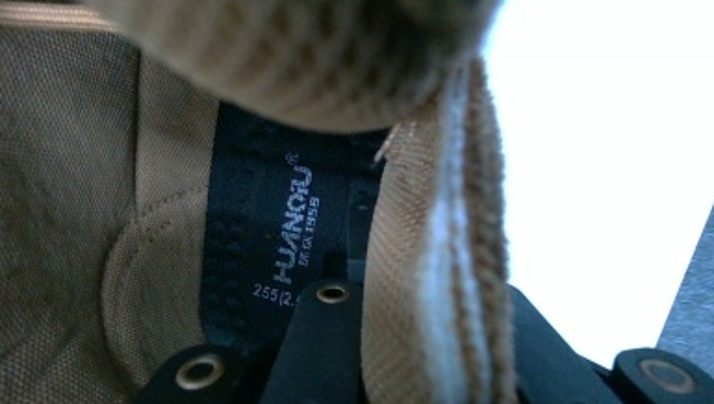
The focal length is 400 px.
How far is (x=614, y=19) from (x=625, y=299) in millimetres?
121

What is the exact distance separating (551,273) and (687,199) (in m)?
0.063

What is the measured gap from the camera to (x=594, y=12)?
15.9 centimetres

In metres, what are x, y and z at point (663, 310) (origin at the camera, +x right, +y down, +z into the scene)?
(0.141, 0.050, 0.184)

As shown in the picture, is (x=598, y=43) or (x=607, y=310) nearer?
(x=598, y=43)

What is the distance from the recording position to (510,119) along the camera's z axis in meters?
0.173

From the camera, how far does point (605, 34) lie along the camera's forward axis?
16.0cm

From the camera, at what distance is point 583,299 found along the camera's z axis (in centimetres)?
18.6

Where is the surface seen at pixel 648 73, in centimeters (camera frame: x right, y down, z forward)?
(11.6, -5.2, 16.0)

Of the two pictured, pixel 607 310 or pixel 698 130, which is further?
pixel 607 310

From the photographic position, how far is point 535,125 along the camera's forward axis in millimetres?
172

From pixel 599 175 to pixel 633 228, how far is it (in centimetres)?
2.9

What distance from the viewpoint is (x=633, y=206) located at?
173 millimetres

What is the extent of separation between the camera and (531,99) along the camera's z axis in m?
0.170

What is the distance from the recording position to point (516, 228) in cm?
18.4

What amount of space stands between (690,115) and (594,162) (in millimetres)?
39

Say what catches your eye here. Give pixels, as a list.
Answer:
- black inner label (260, 232)

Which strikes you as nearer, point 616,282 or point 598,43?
point 598,43
